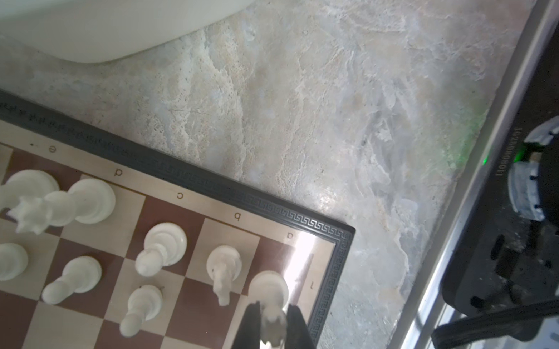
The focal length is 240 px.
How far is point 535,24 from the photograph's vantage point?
0.556 feet

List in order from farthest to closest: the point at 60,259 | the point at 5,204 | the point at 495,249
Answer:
the point at 495,249, the point at 60,259, the point at 5,204

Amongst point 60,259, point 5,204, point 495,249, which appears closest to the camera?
point 5,204

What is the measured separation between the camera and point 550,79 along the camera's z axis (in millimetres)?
162

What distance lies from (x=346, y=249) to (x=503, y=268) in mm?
104

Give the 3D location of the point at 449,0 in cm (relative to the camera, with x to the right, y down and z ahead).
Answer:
(10.7, -10.3, 16.1)

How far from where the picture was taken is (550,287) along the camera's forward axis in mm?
157

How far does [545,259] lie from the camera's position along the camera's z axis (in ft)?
0.512

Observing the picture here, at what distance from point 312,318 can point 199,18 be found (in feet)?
0.527

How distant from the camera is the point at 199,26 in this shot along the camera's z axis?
0.419 feet

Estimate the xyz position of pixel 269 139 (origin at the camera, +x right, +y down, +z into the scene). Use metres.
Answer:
(-0.007, -0.019, 0.143)

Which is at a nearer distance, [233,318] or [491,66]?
[233,318]

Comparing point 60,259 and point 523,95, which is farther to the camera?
point 523,95

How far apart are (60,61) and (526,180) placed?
270 millimetres

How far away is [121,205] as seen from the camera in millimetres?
115

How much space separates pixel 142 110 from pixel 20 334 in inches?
4.70

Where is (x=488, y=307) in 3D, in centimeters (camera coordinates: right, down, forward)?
(13.4, 8.0, 15.9)

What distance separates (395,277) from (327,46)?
145mm

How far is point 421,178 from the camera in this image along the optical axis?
162 mm

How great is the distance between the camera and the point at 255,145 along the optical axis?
0.465 ft

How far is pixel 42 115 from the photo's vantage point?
0.357ft

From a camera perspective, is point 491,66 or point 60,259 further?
point 491,66

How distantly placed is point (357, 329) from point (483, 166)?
13.0cm
